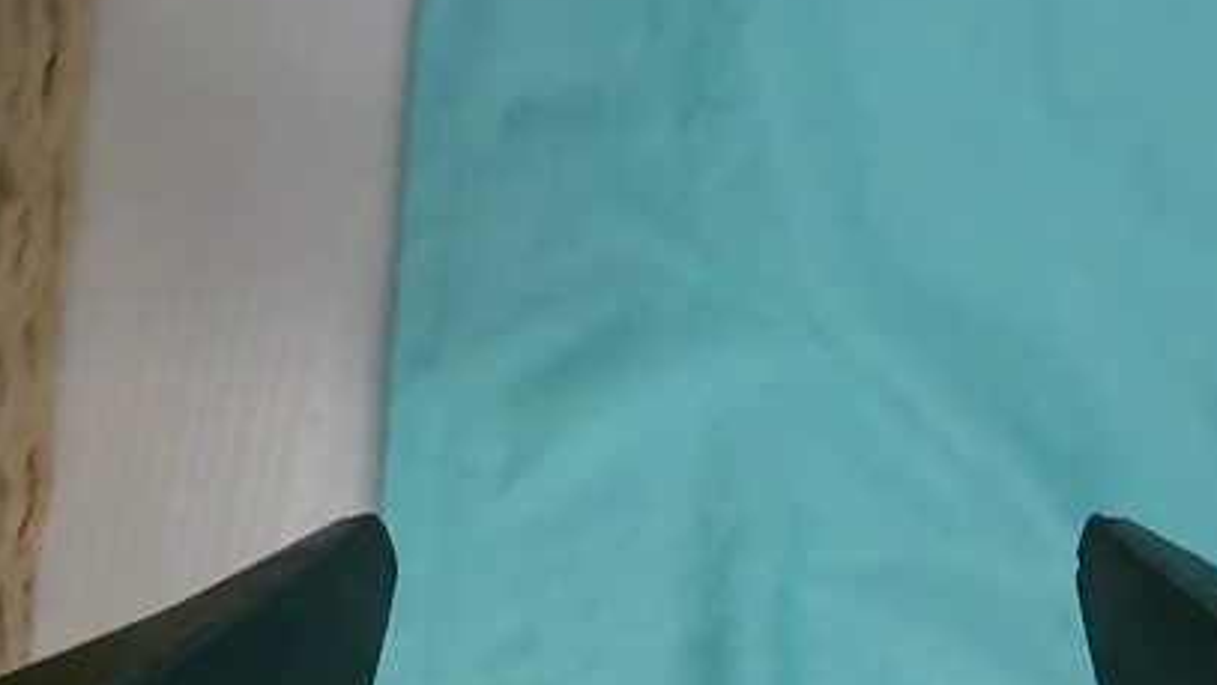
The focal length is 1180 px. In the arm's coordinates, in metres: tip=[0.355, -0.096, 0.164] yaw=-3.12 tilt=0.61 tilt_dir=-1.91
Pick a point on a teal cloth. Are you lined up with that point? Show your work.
Teal cloth: pixel (1006, 100)
Where the gripper would land if lowered vertically: (593, 285)
Gap right in the image ≈ 0.106 m
Gap up in the image ≈ 0.042 m
Image right, in the arm's axes = (cos(yaw), sin(yaw)) = (cos(-3.12), sin(-3.12)) = (-1.000, -0.022)
Image up, in the arm's axes = (-sin(yaw), cos(yaw)) = (0.022, -1.000)
Move = gap right · image right + gap up · image up = 0.106 · (-1.000, -0.022) + 0.042 · (0.022, -1.000) = (-0.105, -0.044) m
Goal = tip + move = (0.355, -0.096) + (-0.105, -0.044) = (0.250, -0.140) m
Distance to move = √((-0.105)² + (-0.044)²) = 0.114 m
Lined up (within 0.02 m)? 0.114 ≥ 0.02, so no
